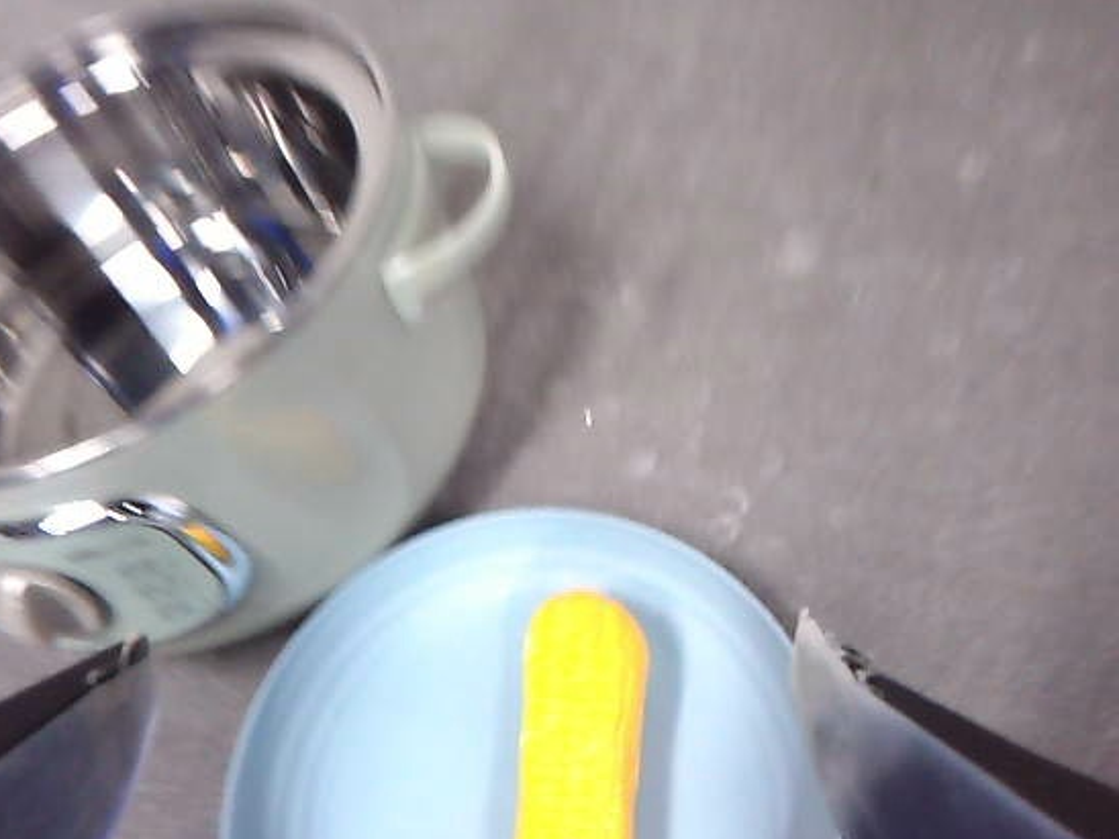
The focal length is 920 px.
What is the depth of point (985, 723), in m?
0.293
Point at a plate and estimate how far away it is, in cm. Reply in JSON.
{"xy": [346, 813], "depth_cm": 32.3}
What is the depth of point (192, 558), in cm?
29.6
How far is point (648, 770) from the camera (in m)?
0.306
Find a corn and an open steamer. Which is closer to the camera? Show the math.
Corn: pixel (580, 764), depth ≈ 27.7 cm
Open steamer: pixel (325, 446), depth ≈ 30.8 cm
Depths: 27.7 < 30.8
Closer to the camera: corn
